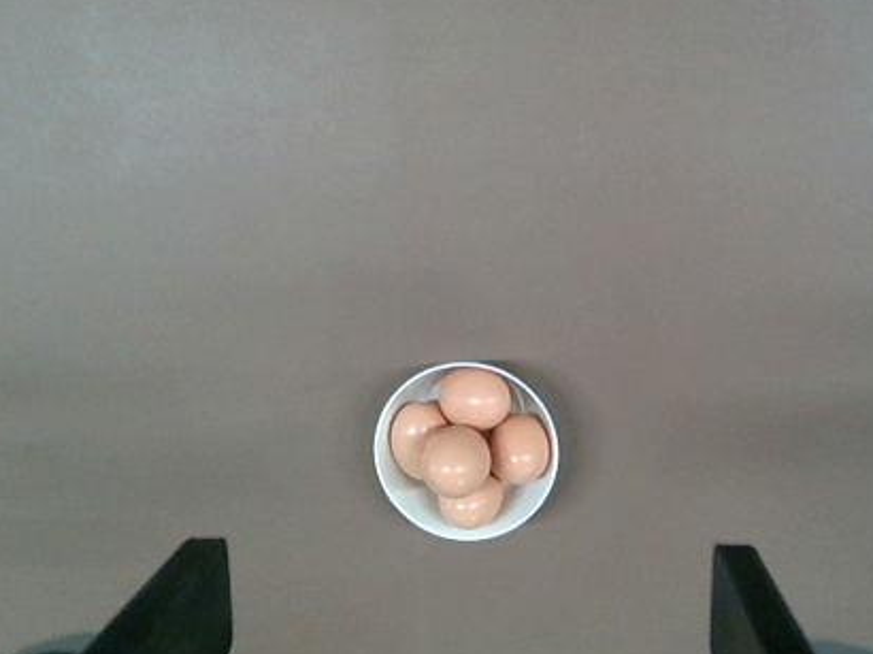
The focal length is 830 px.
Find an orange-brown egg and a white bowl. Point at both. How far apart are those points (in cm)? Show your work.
Orange-brown egg: at (518, 439), depth ≈ 51.8 cm
White bowl: at (414, 501), depth ≈ 54.0 cm
Gap in the image plane ≈ 8.3 cm
Depth gap = 54.0 - 51.8 = 2.2 cm
Total distance = √(gap in the image plane² + depth gap²) = √(8.3² + 2.2²) = 8.6 cm
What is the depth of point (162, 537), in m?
0.594
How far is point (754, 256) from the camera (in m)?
0.547
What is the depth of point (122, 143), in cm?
55.6
